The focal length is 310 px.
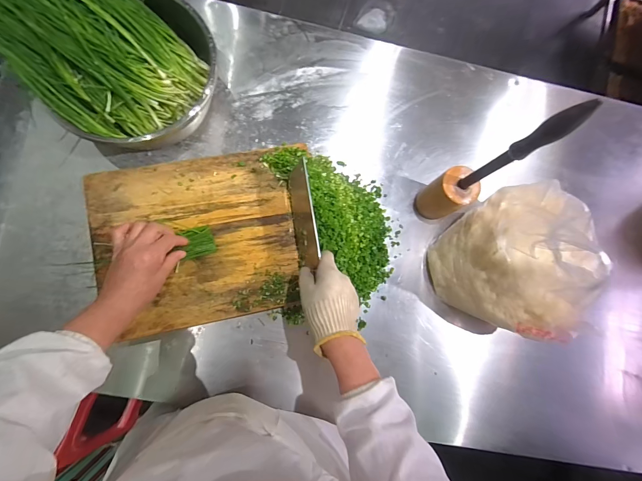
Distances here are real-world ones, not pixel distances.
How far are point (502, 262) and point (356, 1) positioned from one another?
1.66 metres

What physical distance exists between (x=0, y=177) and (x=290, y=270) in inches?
22.23

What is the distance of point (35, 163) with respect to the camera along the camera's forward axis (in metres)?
0.59

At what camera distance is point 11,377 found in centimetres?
29.3

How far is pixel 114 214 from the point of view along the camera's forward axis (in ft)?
1.81

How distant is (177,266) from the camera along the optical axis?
55.0 centimetres

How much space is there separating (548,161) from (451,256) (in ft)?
1.28

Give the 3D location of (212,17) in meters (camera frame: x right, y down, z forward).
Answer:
(-0.225, -0.462, 0.647)

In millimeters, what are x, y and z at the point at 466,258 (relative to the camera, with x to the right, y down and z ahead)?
(256, 32, 548)

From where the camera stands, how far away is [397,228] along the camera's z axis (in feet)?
2.11

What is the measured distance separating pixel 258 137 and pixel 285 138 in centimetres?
5.4

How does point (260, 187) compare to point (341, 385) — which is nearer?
point (341, 385)

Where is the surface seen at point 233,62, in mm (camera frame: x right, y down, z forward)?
(-179, -363, 638)

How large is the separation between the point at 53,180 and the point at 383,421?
0.69m

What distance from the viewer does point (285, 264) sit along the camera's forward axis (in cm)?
57.1

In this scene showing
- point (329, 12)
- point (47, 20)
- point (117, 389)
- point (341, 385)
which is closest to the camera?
point (341, 385)

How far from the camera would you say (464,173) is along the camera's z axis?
1.764ft

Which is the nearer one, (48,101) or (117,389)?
(48,101)

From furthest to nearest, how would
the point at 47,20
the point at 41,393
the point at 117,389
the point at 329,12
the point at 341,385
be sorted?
the point at 329,12
the point at 117,389
the point at 47,20
the point at 341,385
the point at 41,393

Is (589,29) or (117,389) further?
(589,29)

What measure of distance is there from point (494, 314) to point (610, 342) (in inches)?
17.59

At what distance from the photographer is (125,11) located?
515mm

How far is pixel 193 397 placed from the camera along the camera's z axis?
0.56 meters
